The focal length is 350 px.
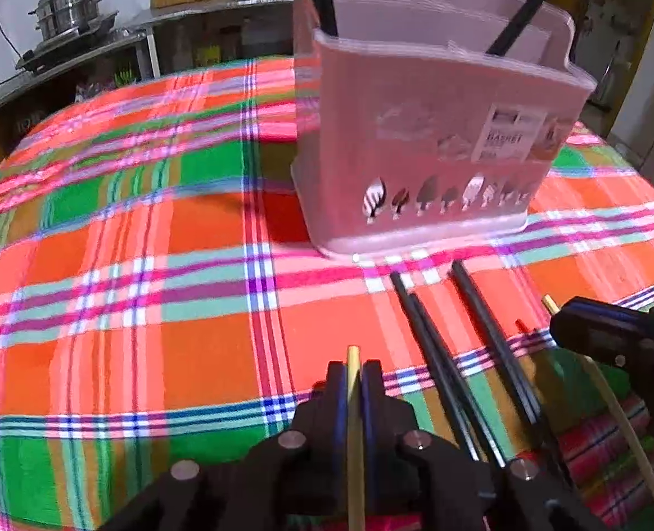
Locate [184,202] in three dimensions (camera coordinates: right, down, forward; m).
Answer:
(-0.087, -0.039, 0.197)

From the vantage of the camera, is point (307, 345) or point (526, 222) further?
point (526, 222)

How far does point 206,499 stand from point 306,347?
0.089 meters

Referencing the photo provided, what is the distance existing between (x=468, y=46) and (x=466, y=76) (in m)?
0.055

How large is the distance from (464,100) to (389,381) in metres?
0.120

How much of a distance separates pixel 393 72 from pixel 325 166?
0.168 feet

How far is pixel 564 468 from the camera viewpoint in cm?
10.4

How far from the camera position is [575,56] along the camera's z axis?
2.215 m

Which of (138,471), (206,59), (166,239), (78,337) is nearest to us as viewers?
(138,471)

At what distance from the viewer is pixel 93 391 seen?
0.409 feet

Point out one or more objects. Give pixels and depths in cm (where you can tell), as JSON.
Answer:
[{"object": "pink utensil basket", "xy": [430, 160], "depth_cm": 14.5}, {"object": "bright plaid cloth", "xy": [132, 290], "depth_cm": 15.9}, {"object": "pale wooden chopstick", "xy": [355, 486]}]

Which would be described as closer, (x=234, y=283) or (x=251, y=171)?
(x=234, y=283)

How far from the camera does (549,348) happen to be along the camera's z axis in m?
0.144

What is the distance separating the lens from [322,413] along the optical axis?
9.0cm

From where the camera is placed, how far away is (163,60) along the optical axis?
0.951 meters

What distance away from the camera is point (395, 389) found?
134 millimetres

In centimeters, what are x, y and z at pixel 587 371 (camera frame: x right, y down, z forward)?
(13.1, 5.2, 13.2)

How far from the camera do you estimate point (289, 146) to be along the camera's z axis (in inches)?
9.40
